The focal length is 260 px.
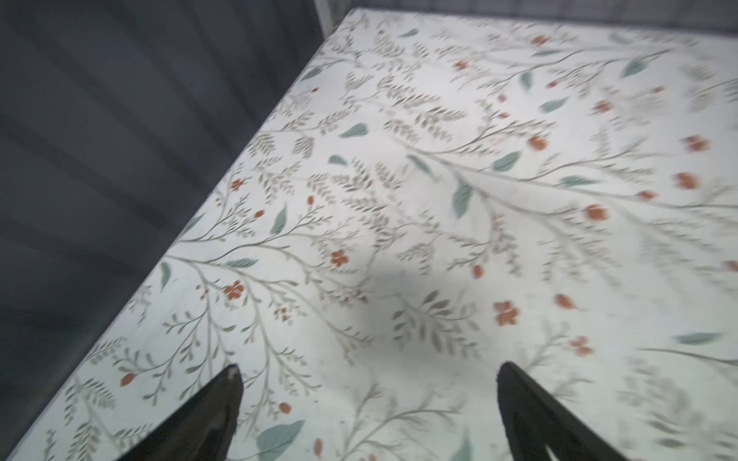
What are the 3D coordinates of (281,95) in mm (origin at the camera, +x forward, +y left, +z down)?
(387, 131, -188)

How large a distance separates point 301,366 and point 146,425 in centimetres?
11.4

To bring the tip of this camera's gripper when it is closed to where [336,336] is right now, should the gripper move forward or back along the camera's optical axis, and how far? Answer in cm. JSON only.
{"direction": "forward", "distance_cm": 9.3}

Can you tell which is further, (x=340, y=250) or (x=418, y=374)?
(x=340, y=250)

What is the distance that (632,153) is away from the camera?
0.709 ft

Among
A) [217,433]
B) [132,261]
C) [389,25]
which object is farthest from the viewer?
[389,25]

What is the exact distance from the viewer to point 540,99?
0.257m

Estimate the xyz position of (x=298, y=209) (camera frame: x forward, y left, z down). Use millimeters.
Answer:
(241, 66, -18)

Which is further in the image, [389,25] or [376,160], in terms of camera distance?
[389,25]

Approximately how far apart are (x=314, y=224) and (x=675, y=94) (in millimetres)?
346

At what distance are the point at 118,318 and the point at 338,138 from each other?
24.6cm

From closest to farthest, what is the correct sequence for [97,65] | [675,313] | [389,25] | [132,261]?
[675,313] → [97,65] → [132,261] → [389,25]

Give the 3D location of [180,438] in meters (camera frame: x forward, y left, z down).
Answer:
(0.064, 0.047, 0.049)

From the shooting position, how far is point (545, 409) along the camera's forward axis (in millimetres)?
71

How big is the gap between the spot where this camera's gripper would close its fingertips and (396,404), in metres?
0.089

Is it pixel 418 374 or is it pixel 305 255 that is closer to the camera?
pixel 418 374

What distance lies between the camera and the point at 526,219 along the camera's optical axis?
0.673ft

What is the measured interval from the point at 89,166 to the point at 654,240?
0.448 m

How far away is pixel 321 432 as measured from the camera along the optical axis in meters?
0.163

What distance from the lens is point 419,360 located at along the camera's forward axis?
172mm

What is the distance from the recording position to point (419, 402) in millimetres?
162

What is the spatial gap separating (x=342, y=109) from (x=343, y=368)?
0.244 meters

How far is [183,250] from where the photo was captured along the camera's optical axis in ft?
0.782

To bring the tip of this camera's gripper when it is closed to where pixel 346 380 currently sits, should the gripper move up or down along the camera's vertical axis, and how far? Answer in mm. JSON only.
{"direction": "down", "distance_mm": 43}

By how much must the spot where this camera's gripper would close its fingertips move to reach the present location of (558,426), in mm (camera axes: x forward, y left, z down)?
(-28, -49, -4)

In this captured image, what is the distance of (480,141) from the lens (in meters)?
0.245

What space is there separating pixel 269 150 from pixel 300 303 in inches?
6.41
